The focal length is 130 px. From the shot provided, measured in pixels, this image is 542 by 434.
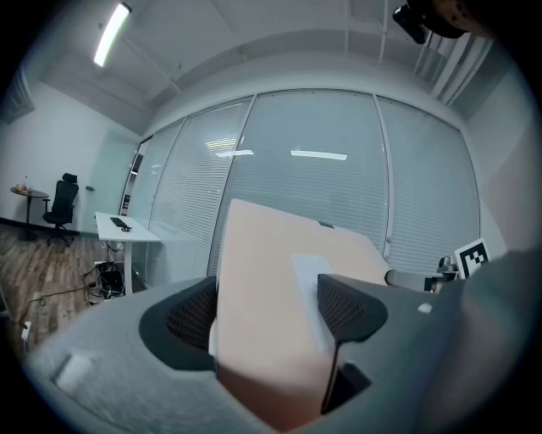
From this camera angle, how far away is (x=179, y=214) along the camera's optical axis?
1.038 meters

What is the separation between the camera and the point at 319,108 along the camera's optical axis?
0.800 m

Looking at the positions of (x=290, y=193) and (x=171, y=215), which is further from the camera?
(x=171, y=215)

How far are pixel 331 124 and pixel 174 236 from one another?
63.63 inches

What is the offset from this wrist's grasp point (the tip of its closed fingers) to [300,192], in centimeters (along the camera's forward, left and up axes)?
(63.9, -17.2, 18.7)

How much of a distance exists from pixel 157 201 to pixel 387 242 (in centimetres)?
208.0

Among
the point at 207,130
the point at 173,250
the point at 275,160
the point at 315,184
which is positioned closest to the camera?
the point at 315,184

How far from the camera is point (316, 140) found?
76.9 centimetres

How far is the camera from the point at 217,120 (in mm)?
1114

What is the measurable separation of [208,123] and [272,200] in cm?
120.5

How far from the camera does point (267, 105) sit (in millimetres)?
952

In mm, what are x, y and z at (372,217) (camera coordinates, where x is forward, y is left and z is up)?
(605, -571, -13)

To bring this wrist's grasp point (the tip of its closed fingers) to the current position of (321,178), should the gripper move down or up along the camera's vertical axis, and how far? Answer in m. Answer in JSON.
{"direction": "up", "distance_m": 0.274}

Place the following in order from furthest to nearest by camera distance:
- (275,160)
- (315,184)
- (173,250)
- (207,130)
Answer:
1. (207,130)
2. (173,250)
3. (275,160)
4. (315,184)

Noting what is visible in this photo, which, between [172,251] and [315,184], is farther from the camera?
[172,251]

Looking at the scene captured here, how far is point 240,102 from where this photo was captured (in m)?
1.083

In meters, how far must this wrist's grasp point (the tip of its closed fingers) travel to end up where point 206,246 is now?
0.937

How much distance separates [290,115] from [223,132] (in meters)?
0.626

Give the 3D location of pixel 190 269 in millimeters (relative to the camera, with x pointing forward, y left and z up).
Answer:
(920, 667, -452)

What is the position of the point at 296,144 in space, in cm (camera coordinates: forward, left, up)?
(80.4, -18.3, 48.6)

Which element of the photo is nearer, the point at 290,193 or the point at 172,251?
the point at 290,193

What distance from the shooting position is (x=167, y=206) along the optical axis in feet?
3.693

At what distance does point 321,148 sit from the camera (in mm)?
749

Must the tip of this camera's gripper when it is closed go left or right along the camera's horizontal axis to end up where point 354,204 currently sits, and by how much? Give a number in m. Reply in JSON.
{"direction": "right", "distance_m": 0.468}

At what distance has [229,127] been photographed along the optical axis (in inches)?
40.62

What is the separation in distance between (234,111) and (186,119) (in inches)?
35.52

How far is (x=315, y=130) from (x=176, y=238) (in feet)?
4.783
